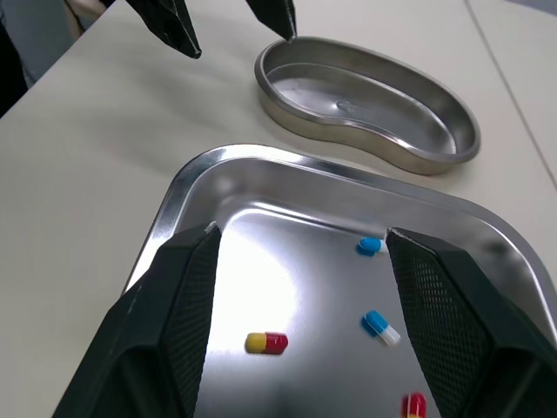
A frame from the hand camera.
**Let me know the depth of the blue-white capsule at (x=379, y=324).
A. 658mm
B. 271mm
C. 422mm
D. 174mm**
D

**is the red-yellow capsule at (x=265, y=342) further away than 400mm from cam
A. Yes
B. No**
B

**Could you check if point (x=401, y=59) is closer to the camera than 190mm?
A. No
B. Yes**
A

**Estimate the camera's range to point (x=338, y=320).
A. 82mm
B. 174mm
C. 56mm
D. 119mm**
B

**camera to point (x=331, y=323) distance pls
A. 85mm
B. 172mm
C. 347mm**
B

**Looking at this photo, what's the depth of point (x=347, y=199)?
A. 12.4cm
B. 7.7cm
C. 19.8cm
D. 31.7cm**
C

